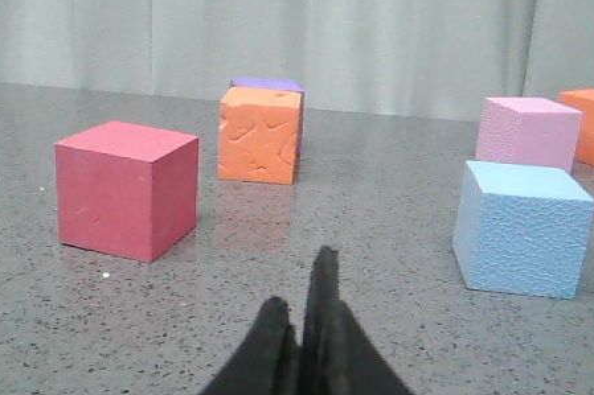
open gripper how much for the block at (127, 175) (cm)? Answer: Approximately 7.9 cm.
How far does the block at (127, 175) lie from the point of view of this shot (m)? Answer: It's roughly 0.353 m from the lens.
